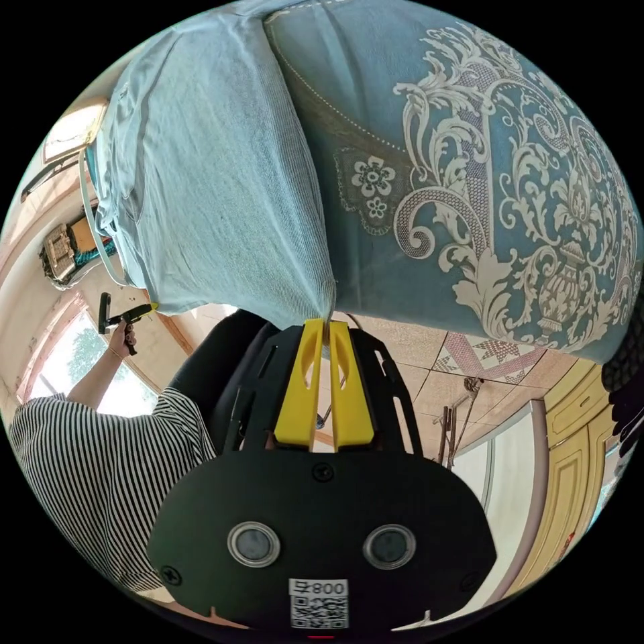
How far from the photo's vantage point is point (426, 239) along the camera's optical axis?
139 mm

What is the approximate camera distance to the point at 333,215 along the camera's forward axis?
160 mm

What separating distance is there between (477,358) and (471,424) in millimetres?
811

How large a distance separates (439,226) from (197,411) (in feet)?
1.494

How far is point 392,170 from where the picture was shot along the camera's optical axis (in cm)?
11.6

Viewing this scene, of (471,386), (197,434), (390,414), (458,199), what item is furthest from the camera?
(471,386)

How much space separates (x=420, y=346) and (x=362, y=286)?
2.622 feet

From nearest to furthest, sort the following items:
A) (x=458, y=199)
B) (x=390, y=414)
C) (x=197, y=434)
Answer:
(x=390, y=414) < (x=458, y=199) < (x=197, y=434)

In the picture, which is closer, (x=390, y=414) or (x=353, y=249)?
(x=390, y=414)

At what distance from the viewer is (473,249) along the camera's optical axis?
123 mm

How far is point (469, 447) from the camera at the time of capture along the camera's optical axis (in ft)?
4.386

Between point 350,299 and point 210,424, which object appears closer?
point 350,299

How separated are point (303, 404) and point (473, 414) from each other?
151.3 centimetres

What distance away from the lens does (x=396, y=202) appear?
132 millimetres

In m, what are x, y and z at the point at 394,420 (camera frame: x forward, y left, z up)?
(0.064, -0.027, -0.035)

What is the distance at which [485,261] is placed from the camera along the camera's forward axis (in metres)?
0.124

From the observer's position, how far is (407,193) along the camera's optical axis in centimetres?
12.3

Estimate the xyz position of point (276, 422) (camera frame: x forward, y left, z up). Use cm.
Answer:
(6.4, 1.7, -3.5)

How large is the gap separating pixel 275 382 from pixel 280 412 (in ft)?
0.046

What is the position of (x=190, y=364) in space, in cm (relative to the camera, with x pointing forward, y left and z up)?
(36.4, 30.1, -8.2)

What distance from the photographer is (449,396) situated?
972 mm

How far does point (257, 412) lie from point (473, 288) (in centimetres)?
19.7

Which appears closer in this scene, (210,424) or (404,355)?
(210,424)
